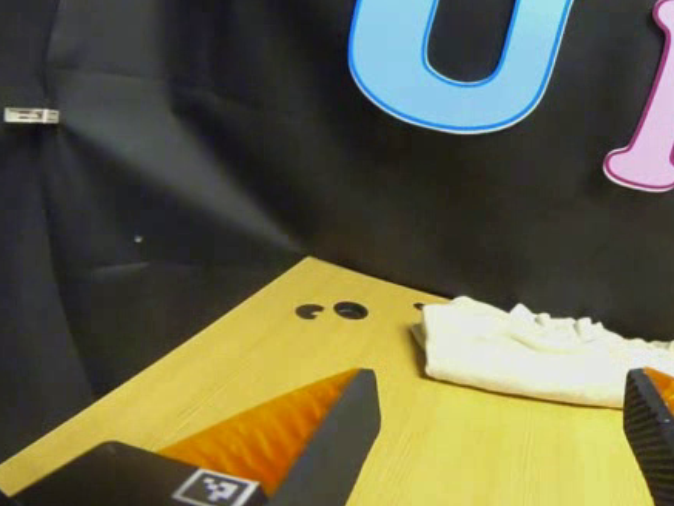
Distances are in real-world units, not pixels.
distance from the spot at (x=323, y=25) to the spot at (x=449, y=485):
68.8cm
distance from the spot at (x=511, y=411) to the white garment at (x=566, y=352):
17.8cm
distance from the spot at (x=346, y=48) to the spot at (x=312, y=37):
6.1cm
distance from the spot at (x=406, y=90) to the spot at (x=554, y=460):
57.9cm
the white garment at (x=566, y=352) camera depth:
69.3cm
